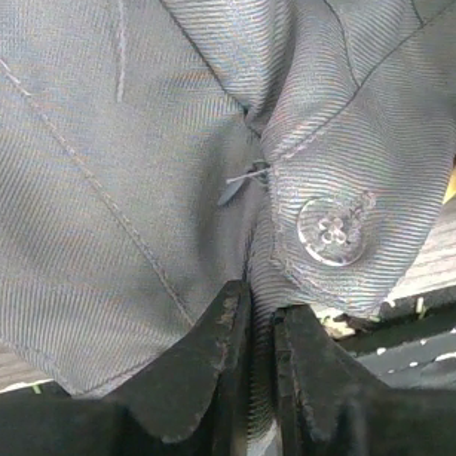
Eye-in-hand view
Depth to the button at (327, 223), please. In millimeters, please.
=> 131
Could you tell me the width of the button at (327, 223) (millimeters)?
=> 13
